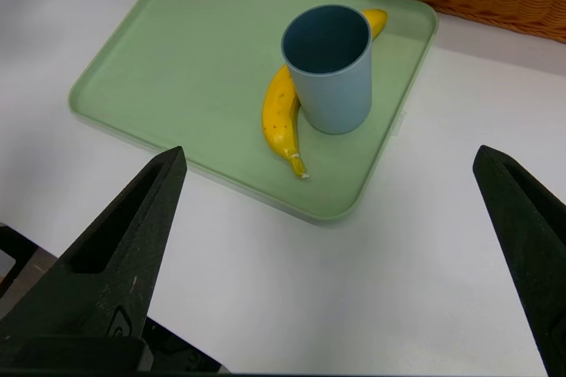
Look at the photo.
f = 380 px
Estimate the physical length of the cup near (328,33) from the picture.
It measures roughly 113 mm.
